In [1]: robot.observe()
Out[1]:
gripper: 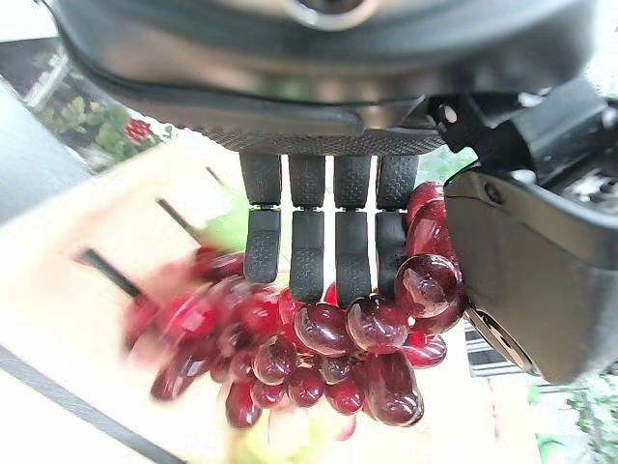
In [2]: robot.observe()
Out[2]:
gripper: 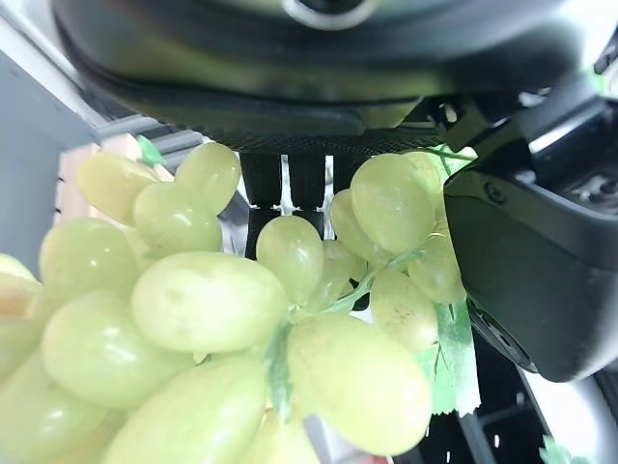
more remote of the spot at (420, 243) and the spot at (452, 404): spot at (452, 404)
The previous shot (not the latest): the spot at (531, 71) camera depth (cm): 4.8
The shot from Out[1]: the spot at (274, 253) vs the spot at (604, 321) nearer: spot at (604, 321)
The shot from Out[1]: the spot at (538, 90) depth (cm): 5.0
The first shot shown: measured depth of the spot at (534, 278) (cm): 7.0
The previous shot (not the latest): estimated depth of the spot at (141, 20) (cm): 4.3
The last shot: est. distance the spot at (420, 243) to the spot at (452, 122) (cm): 3.1
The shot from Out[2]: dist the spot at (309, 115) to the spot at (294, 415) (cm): 6.5
